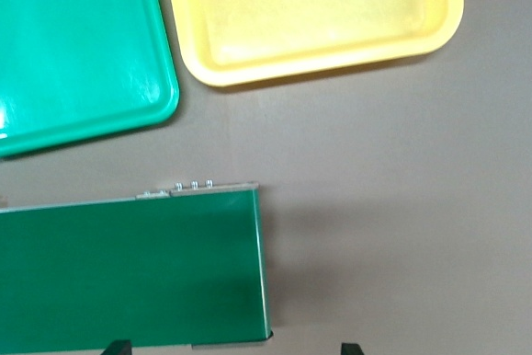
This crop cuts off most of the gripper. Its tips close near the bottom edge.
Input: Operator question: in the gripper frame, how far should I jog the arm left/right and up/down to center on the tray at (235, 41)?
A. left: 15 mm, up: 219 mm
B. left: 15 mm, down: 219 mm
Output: A.
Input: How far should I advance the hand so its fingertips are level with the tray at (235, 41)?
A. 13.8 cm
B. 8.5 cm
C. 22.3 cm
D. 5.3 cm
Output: C.
